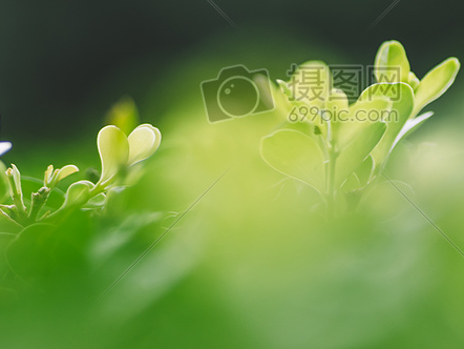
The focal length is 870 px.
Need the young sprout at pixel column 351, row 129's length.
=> My estimate is 4.5 centimetres.
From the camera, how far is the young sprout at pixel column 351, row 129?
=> 18.1 centimetres, roughly.
